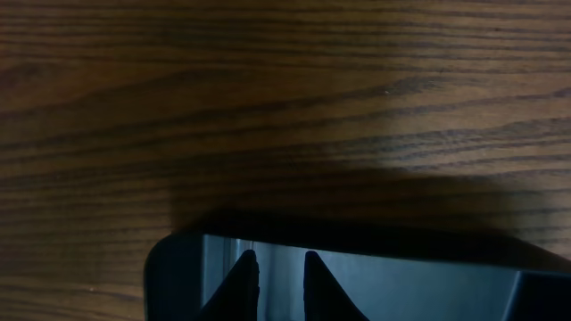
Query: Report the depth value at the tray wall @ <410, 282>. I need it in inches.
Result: 5.9 in
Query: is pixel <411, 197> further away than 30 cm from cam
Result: Nope
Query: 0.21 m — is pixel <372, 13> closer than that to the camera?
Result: Yep
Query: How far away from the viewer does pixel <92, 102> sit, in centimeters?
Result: 14.2 cm
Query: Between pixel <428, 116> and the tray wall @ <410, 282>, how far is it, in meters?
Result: 0.085 m
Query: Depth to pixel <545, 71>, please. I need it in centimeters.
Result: 13.0 cm
